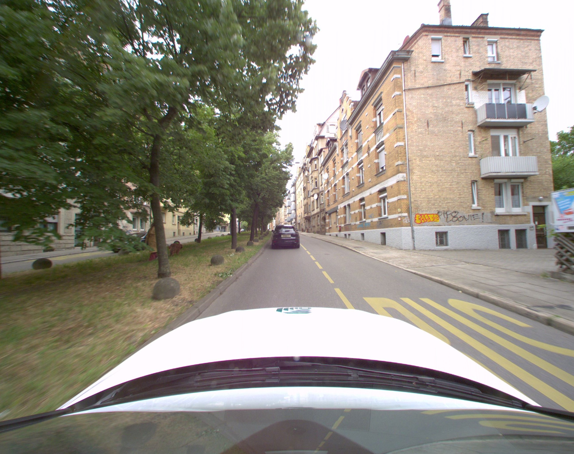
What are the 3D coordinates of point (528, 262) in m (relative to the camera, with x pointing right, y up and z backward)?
(8.45, -1.30, -7.64)

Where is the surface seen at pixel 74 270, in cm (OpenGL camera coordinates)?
(-740, -151, -732)

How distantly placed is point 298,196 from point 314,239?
140ft

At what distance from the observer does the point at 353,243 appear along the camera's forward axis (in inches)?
654

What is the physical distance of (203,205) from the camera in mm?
10443

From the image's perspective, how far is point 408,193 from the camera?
1308cm

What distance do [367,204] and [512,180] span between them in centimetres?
881

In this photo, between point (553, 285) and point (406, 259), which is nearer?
point (553, 285)

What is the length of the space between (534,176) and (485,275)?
1317 centimetres

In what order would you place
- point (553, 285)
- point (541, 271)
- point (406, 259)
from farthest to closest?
1. point (406, 259)
2. point (541, 271)
3. point (553, 285)

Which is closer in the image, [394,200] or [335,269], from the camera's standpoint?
[335,269]

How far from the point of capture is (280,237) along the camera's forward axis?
561 inches

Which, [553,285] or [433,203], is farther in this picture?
[433,203]

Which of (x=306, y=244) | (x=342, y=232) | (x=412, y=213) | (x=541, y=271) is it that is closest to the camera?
(x=541, y=271)

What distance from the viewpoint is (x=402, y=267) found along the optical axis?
802 centimetres

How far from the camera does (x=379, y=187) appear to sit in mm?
15718

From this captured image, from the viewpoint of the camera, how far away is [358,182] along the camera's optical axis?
64.7ft

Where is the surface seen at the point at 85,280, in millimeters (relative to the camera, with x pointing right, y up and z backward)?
(-5774, -1519, -6030)

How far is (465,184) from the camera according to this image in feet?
43.5

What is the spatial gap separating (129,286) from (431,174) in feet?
51.2

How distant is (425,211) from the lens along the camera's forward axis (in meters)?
13.1

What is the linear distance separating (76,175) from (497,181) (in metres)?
19.7

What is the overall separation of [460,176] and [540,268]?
27.5 feet
